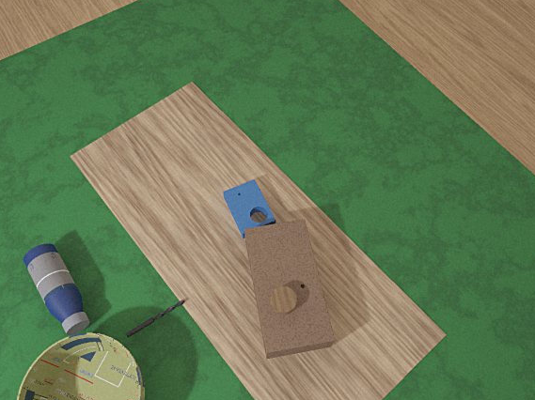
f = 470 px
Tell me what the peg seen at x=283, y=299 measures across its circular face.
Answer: 0.032 m
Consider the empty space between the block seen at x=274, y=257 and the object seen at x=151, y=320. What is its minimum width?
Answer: 0.092 m
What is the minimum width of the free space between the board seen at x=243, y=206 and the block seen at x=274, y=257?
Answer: 0.005 m
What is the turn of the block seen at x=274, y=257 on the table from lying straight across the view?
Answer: 79 degrees
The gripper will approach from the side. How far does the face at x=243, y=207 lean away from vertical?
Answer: 90 degrees
